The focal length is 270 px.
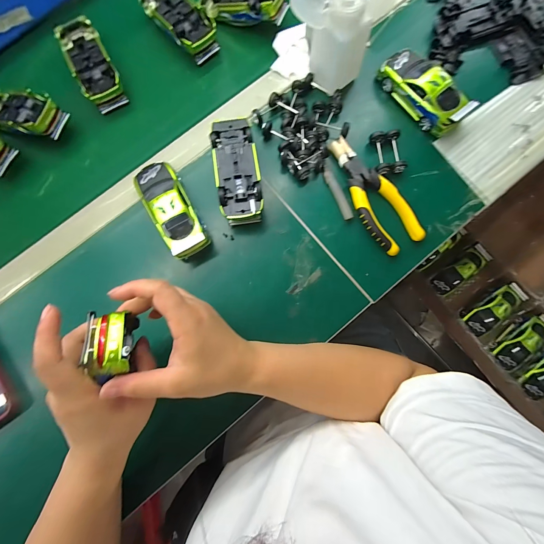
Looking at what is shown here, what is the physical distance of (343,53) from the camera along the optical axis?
32.2 cm

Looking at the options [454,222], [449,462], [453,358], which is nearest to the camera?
[449,462]

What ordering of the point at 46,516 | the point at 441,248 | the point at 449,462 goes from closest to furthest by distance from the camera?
1. the point at 449,462
2. the point at 46,516
3. the point at 441,248

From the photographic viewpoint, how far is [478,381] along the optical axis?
10.66 inches

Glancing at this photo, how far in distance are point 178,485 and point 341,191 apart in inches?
19.03

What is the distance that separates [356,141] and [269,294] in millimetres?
245

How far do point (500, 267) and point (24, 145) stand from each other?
33.53 inches

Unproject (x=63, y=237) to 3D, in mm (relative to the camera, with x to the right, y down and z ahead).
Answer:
(-275, -46, 360)

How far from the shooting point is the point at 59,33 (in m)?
0.379

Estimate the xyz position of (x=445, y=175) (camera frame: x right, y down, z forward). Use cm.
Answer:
(23.1, -12.8, 36.2)

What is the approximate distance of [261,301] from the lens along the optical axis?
33.9 centimetres

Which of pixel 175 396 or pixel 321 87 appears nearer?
pixel 175 396

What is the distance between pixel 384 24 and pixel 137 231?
474mm

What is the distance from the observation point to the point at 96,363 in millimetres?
205

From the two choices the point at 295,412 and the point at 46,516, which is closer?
the point at 46,516

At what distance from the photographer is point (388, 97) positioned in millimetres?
384

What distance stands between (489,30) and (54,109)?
23.41 inches

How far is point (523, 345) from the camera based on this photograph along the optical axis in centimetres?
51.9

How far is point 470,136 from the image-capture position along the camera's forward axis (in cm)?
36.6

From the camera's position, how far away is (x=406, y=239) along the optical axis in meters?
0.348

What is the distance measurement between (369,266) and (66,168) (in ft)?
1.568

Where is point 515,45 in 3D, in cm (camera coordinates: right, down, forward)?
(34.0, -31.6, 38.0)
